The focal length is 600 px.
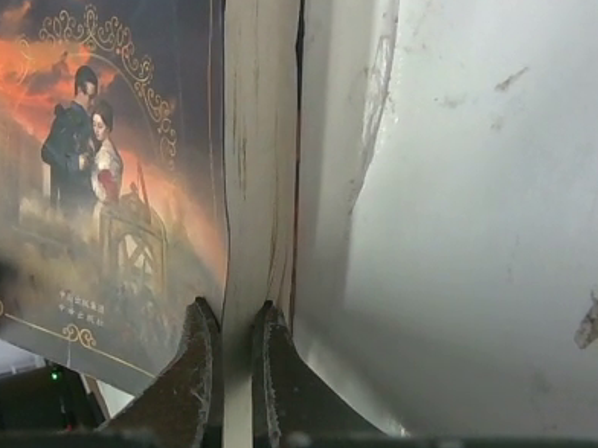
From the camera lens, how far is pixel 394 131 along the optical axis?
0.11 meters

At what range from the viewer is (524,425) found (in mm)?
95

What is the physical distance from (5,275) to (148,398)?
0.14 m

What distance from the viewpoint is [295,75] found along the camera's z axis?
0.447 feet

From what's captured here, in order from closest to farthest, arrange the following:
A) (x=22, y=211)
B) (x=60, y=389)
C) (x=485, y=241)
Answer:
(x=485, y=241)
(x=22, y=211)
(x=60, y=389)

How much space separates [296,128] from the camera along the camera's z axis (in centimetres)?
14.0

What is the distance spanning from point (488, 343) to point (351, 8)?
0.215ft

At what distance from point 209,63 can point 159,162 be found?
31 millimetres

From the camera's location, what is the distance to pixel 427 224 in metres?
0.11

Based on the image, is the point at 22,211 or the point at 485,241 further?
the point at 22,211

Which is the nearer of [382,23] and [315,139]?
[382,23]

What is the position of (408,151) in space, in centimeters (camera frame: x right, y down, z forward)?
(1.9, -1.3, 10.7)

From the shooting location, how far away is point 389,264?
117 mm

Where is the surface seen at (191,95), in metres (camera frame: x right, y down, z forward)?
(-0.025, -0.029, 0.136)

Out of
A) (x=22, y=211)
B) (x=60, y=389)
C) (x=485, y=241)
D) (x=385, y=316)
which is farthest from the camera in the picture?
(x=60, y=389)

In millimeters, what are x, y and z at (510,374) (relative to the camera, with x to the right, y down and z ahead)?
(33, 24, 95)

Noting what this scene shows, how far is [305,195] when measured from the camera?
0.457 ft

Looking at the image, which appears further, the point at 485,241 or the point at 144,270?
the point at 144,270

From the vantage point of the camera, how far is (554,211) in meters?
0.08

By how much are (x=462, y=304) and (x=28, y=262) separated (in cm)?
14.7

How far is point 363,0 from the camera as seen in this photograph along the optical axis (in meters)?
0.11

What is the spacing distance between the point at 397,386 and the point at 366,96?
0.188 feet

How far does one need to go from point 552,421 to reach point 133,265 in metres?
0.11
